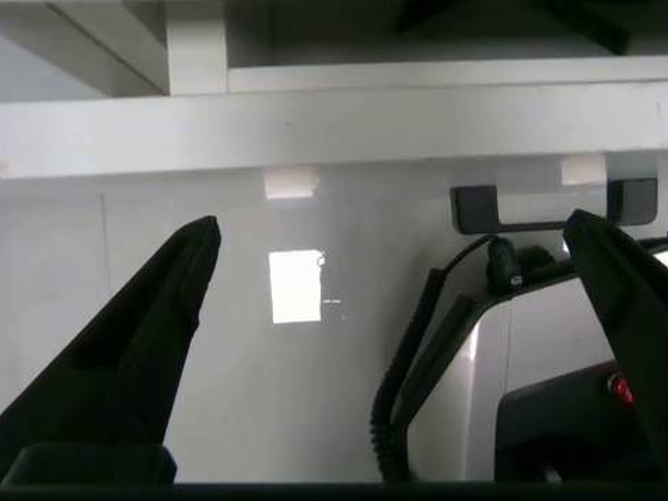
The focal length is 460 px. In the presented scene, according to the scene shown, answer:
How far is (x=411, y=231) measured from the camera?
616 mm

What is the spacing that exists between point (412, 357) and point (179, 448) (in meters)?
0.370

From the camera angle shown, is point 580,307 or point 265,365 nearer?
point 580,307

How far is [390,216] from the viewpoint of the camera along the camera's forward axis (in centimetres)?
61.2

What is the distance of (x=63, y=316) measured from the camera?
2.065 feet

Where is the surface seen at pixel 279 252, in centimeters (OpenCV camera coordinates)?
(-7.3, 0.3, 61.7)

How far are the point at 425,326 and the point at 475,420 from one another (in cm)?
12.2

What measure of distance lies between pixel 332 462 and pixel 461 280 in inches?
13.03

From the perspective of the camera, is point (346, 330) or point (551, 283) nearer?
point (551, 283)

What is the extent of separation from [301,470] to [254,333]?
0.697 ft

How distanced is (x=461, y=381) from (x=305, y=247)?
286mm

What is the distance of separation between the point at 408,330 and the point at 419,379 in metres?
0.076

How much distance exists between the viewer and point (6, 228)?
0.608 metres

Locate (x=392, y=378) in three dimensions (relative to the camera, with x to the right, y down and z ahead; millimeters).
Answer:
(62, 136, 478)

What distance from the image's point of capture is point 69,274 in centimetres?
62.0

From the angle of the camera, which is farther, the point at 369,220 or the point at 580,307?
the point at 369,220

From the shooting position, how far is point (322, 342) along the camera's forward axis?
0.621m

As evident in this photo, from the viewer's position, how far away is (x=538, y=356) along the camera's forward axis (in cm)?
40.7

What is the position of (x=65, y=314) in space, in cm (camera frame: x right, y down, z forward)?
(-35.9, 8.6, 62.9)

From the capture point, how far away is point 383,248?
618 millimetres

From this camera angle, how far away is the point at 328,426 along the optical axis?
2.083ft
